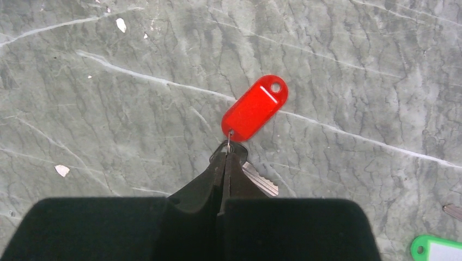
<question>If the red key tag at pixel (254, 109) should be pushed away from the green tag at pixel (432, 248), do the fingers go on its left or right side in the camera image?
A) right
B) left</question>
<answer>A</answer>
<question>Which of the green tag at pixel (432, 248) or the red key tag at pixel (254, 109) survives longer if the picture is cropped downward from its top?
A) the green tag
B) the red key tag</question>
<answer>A</answer>
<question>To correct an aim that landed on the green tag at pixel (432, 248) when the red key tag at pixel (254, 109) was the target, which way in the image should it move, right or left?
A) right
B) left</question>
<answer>B</answer>
